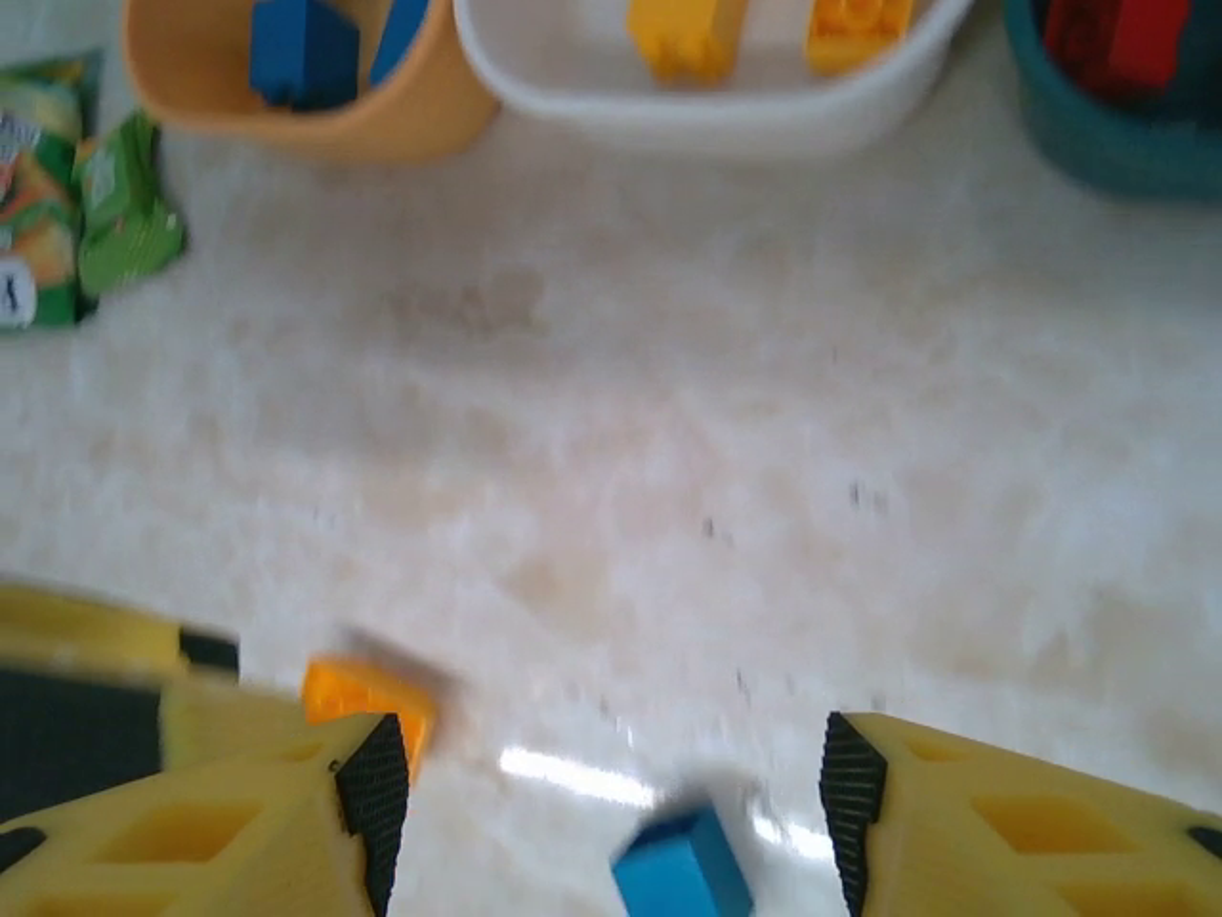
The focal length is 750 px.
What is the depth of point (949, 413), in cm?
24.6
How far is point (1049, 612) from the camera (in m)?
0.233
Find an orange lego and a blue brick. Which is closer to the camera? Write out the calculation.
Orange lego: at (850, 29), depth ≈ 24.0 cm
Blue brick: at (302, 42), depth ≈ 31.1 cm
Comparison: 24.0 < 31.1
Answer: orange lego
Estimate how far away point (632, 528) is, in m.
0.287
